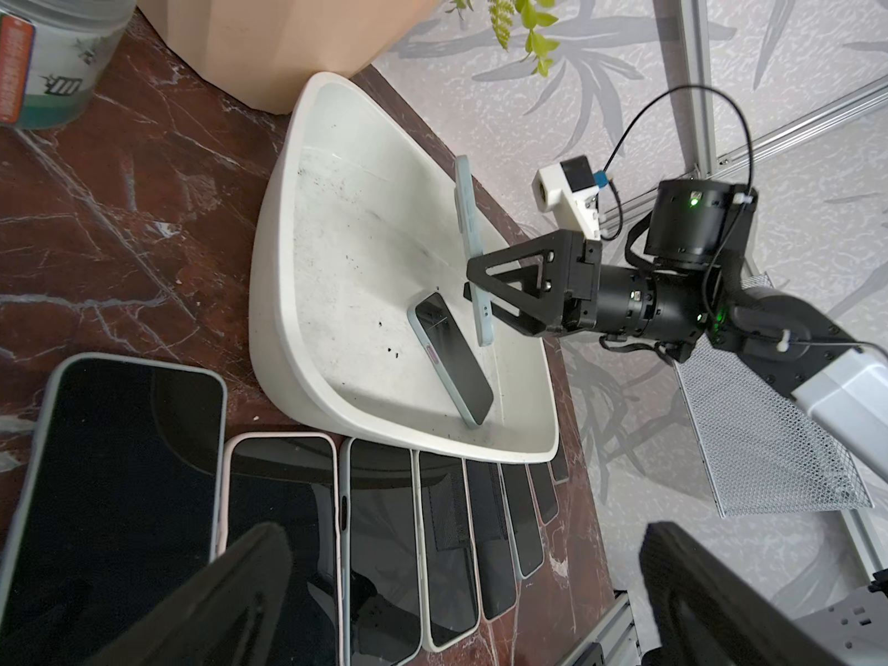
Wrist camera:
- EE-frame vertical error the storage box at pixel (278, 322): up by 0.8 cm
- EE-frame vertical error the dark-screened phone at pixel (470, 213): up by 3.1 cm
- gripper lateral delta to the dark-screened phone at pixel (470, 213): right by 0.6 cm
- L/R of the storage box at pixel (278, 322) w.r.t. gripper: left
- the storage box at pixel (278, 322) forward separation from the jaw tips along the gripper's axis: 10.4 cm
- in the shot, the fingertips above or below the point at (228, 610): above
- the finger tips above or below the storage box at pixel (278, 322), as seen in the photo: below
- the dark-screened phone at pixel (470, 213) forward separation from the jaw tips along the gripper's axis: 24.8 cm
